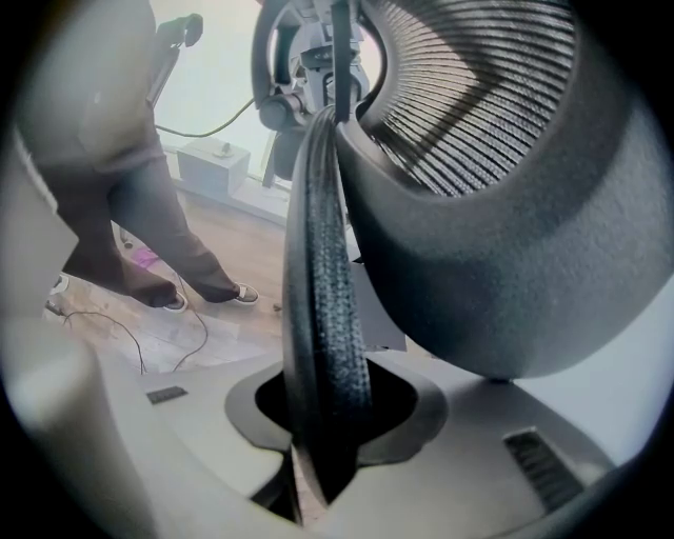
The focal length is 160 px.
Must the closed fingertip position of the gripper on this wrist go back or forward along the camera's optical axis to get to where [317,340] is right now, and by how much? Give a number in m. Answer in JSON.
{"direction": "back", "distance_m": 0.045}

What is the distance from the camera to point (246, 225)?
1073 millimetres

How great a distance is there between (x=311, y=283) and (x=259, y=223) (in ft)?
4.141

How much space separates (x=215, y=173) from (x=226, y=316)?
0.966 m

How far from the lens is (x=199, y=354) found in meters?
0.614

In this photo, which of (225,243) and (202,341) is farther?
(225,243)

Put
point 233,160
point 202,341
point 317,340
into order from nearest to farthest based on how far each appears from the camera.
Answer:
point 317,340 → point 202,341 → point 233,160

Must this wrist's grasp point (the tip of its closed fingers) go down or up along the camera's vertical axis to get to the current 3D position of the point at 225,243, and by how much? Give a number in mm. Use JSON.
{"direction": "up", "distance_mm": 216}

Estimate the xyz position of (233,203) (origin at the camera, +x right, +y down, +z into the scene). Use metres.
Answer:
(-0.811, -0.496, 1.056)

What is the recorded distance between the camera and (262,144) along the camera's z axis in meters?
0.927

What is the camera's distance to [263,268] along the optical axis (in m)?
1.007

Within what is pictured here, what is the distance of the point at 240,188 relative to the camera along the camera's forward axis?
1.084 meters

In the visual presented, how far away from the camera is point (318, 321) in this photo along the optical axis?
6.2 centimetres

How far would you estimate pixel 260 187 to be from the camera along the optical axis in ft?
3.851

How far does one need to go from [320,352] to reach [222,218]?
4.361 ft

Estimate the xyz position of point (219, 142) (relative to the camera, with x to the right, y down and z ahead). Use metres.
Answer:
(-0.914, -0.967, 0.866)

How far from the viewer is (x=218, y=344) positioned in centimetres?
69.4

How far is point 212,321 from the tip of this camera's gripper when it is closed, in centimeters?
97.4

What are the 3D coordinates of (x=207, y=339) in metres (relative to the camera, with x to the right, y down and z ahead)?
(-0.709, 0.394, 0.681)

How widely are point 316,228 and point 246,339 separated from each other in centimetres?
96.6

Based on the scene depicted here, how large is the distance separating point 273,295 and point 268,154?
3.373ft

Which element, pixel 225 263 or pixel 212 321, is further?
pixel 225 263

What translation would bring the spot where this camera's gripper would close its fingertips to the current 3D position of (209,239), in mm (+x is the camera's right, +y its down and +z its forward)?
(-876, -245, 802)

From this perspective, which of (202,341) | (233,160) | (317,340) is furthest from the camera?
(233,160)

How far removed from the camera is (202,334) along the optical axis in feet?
2.232

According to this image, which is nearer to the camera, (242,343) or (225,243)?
(242,343)

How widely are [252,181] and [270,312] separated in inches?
42.58
